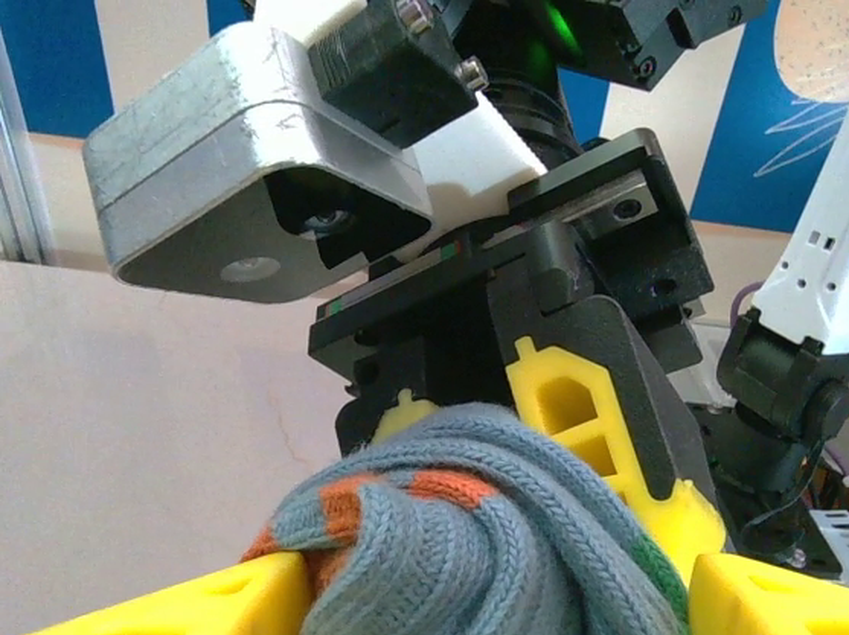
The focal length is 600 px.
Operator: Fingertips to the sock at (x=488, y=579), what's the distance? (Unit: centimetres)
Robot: 1.7 centimetres.
